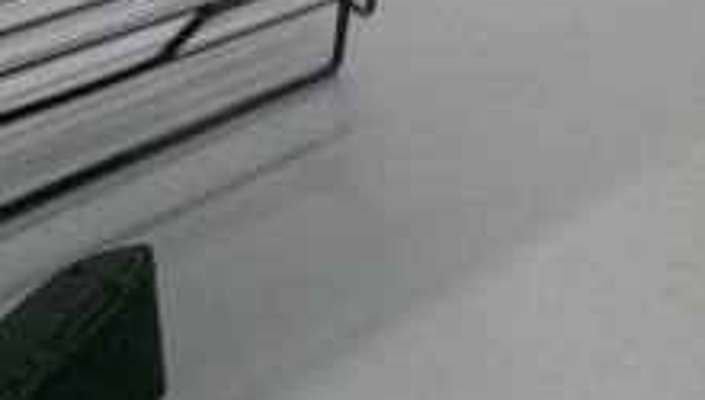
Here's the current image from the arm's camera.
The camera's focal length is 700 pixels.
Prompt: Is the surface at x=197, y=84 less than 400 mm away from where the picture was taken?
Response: yes

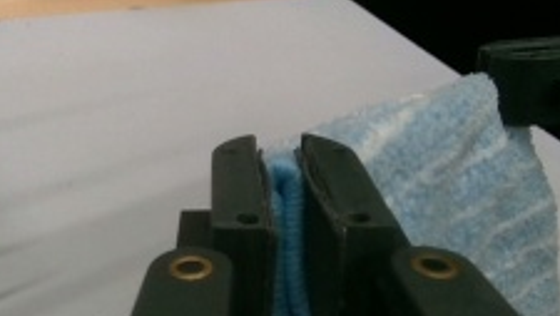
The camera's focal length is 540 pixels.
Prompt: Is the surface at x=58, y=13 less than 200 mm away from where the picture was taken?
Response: no

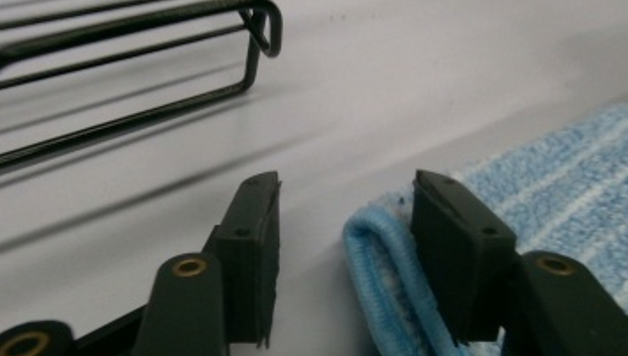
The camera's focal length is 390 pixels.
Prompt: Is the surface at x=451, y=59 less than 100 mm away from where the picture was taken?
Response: no

